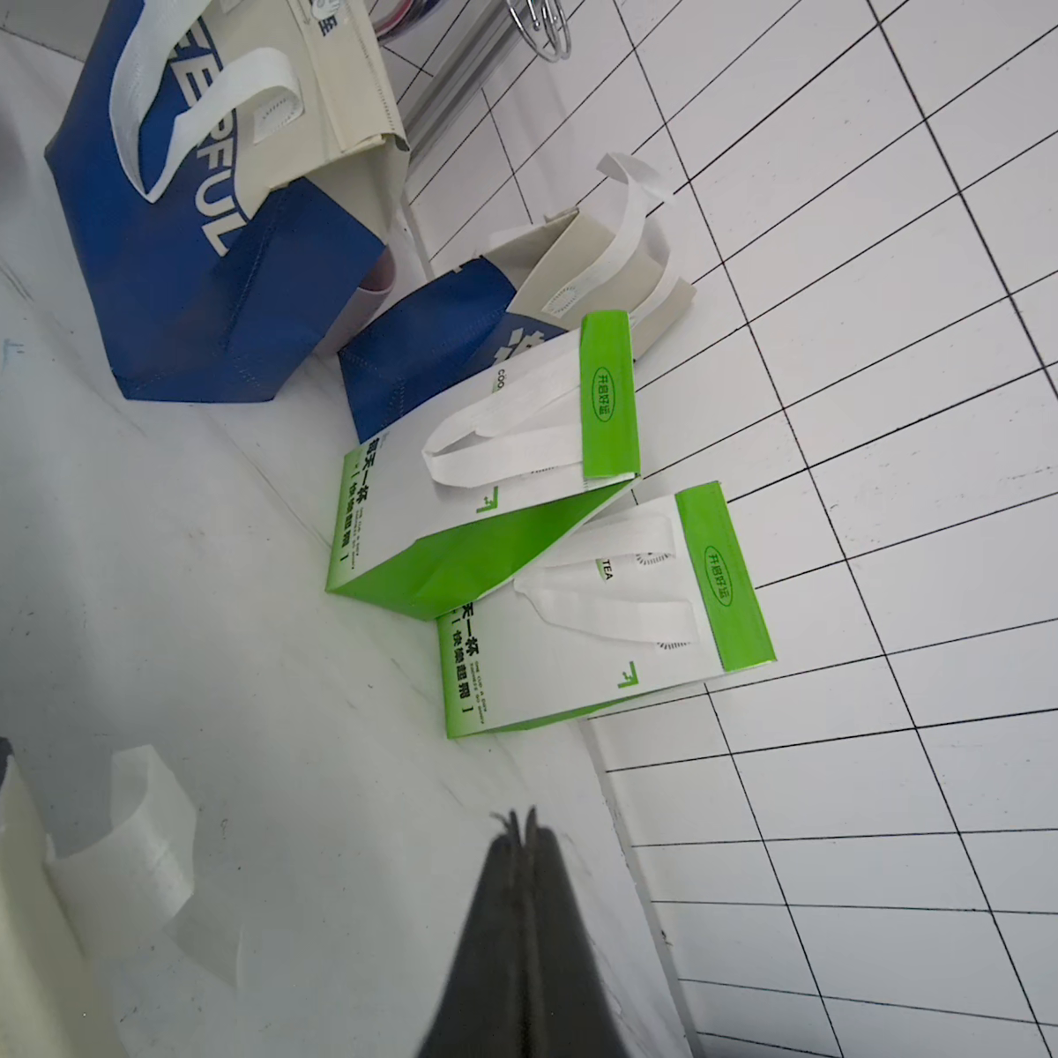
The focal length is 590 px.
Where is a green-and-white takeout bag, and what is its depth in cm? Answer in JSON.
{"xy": [511, 457], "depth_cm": 35.4}
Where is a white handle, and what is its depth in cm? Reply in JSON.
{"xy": [258, 71], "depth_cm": 29.0}
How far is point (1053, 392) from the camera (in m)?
0.403
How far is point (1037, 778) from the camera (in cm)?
42.7
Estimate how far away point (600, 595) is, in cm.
41.7
